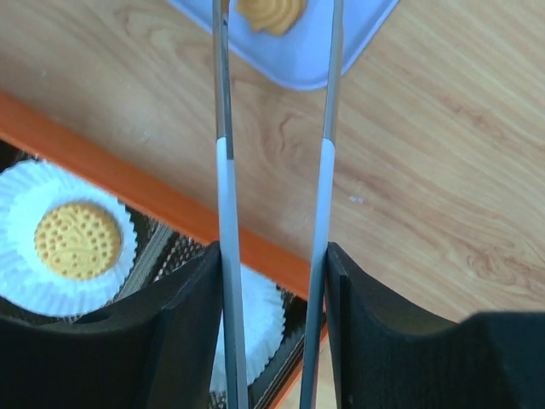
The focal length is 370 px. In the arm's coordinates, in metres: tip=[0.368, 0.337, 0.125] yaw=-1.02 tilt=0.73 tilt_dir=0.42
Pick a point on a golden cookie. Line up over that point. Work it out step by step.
Golden cookie: pixel (78, 239)
Where the gripper would land: (265, 209)
Gap right in the image ≈ -0.115 m
Gap up in the image ≈ -0.013 m
Image right, in the arm's axes = (cos(yaw), sin(yaw)) = (cos(-1.02), sin(-1.02)) = (0.523, -0.852)
Image up, in the arm's axes = (-sin(yaw), cos(yaw)) = (0.852, 0.523)
Move = gap right · image right + gap up · image up = -0.115 · (0.523, -0.852) + (-0.013) · (0.852, 0.523) = (-0.071, 0.091) m
New position = tip + move = (0.368, 0.337) + (-0.071, 0.091) = (0.297, 0.428) m
Distance to move = √((-0.071)² + 0.091²) = 0.115 m
Already lined up (within 0.02 m)? 0.115 ≥ 0.02, so no
